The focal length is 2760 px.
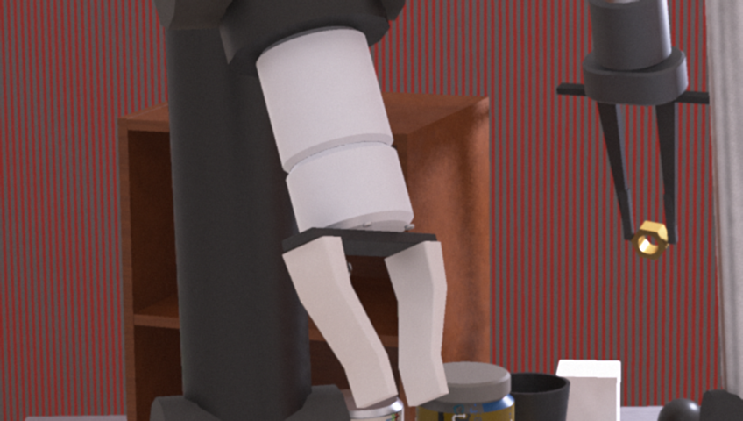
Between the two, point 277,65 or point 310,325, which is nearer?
point 277,65

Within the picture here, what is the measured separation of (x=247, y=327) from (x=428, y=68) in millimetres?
3105

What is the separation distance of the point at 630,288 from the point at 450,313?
2.766m

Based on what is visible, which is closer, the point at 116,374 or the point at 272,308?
the point at 272,308

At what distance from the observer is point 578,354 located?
484.0cm

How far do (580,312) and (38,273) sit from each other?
102.7cm

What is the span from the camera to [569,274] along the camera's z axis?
15.804ft

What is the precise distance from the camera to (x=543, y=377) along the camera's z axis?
2.128 m

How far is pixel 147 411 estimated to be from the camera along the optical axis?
2087mm

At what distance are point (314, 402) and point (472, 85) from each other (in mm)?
3065

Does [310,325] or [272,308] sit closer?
[272,308]

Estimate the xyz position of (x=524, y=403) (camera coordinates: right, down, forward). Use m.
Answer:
(0.115, 0.145, 2.074)

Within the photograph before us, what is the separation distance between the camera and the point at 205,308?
5.716ft

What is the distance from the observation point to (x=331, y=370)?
7.200ft

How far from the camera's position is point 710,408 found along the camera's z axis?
5.920 ft

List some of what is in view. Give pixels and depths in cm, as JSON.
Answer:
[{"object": "nut", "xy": [645, 246], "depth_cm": 218.1}]

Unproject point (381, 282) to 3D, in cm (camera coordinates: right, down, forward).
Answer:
(0.8, 5.6, 214.6)

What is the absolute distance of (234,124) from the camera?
5.679 ft
